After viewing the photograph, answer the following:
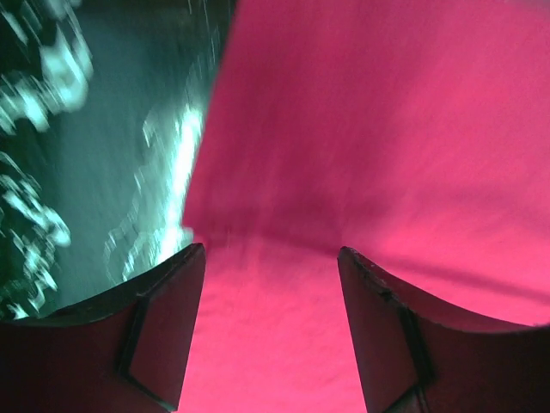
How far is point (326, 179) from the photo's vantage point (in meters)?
0.148

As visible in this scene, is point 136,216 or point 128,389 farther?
point 136,216

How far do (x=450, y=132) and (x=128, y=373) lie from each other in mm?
141

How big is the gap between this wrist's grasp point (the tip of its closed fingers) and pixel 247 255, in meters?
0.018

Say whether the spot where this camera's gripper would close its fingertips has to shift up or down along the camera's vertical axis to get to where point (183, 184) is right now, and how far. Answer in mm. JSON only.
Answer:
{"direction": "up", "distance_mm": 31}

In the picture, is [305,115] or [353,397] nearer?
[305,115]

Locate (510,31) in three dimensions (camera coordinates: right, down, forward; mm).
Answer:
(88, -67, 124)

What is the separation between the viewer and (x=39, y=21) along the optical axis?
12.5 centimetres

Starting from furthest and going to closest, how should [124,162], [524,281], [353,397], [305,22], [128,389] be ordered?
[353,397], [524,281], [124,162], [305,22], [128,389]

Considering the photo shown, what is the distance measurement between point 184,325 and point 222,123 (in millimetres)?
80

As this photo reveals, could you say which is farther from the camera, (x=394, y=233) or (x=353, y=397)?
(x=353, y=397)

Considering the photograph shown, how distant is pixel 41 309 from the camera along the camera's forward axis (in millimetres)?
178

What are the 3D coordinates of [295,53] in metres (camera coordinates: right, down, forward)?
(0.007, -0.060, 0.128)

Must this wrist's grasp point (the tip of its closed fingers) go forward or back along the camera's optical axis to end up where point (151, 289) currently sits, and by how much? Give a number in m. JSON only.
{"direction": "back", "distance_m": 0.059}

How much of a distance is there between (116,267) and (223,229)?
0.195 feet

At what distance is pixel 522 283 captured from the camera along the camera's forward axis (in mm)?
168

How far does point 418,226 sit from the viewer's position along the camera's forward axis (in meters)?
0.157

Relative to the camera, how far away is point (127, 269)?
0.168 meters

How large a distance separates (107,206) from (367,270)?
0.390 feet

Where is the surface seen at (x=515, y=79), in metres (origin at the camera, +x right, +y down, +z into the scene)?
(0.094, -0.051, 0.130)

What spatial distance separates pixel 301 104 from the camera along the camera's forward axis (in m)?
0.135

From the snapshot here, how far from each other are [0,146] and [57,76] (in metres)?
0.043

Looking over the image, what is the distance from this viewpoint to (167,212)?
0.155 meters

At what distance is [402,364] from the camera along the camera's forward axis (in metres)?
0.076

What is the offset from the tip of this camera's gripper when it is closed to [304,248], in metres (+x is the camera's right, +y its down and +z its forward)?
(0.016, -0.001, 0.012)

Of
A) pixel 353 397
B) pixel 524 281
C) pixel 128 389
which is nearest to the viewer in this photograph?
pixel 128 389

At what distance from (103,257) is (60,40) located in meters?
0.096
